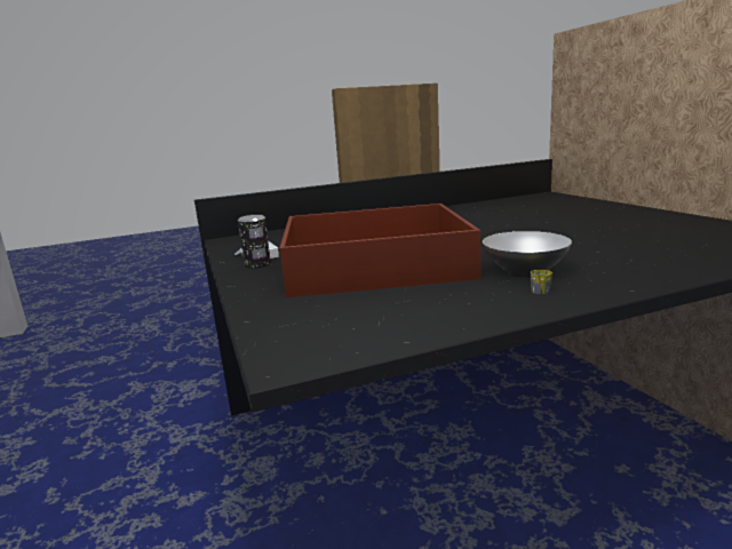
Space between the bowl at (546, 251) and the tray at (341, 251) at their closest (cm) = 1.3
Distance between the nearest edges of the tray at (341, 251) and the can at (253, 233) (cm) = 5.4
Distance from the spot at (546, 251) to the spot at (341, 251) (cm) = 44.8
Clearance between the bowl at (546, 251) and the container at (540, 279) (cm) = 2.2
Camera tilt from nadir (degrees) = 73
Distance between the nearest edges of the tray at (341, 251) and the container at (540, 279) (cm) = 11.2
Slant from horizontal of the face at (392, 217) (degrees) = 90
